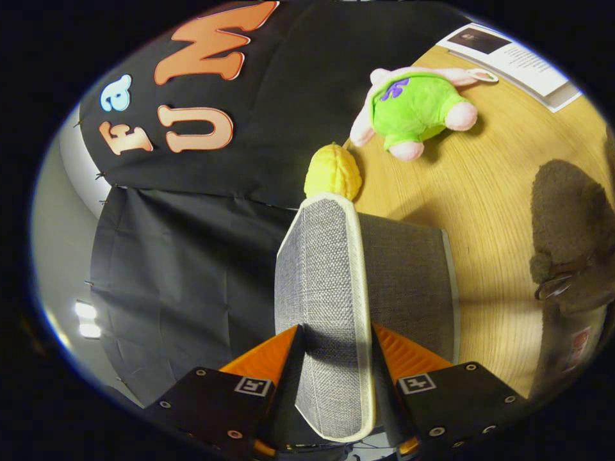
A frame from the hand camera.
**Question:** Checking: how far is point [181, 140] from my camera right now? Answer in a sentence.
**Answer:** From where the picture was taken, point [181, 140] is about 0.680m away.

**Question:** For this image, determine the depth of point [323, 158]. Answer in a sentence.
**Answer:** Measured from the camera, point [323, 158] is 0.432m away.

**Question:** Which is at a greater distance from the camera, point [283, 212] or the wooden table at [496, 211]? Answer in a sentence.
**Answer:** Between the wooden table at [496, 211] and point [283, 212], the one that lies farther from the camera is point [283, 212].

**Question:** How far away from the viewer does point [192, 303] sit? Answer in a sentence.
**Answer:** From the viewpoint of this photo, point [192, 303] is 0.898m away.

